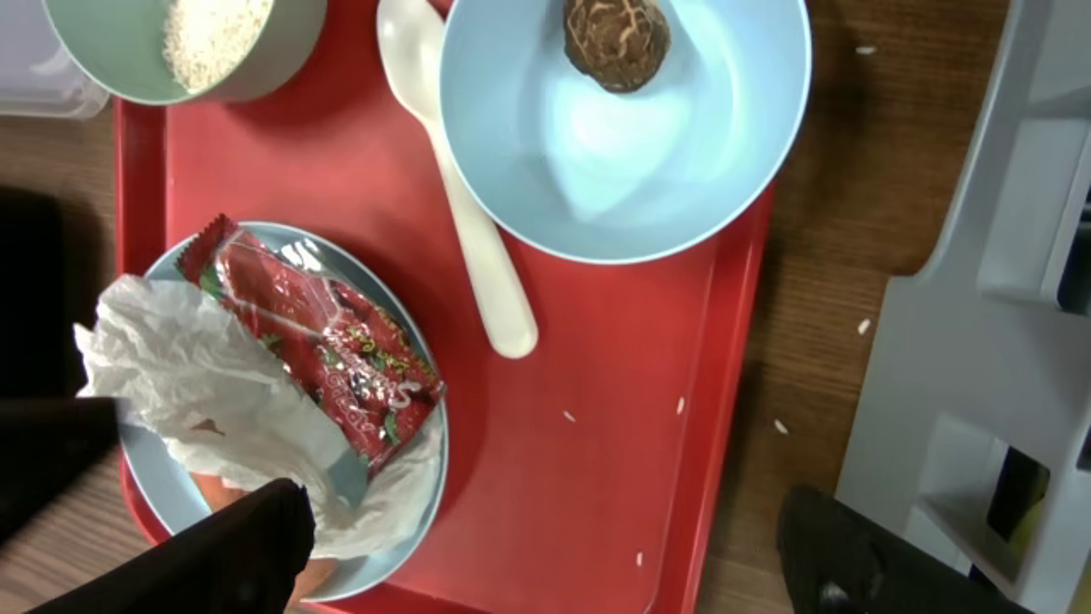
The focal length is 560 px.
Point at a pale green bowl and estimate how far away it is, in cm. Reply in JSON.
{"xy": [108, 28], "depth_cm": 23.9}
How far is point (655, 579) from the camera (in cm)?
24.5
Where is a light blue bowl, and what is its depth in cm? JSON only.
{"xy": [611, 176], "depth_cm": 22.4}
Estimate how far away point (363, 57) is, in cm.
24.4
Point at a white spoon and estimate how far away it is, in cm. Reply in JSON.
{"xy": [411, 24], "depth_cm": 22.6}
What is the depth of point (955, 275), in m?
0.167
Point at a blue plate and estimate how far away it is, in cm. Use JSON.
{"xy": [167, 488], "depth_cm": 28.8}
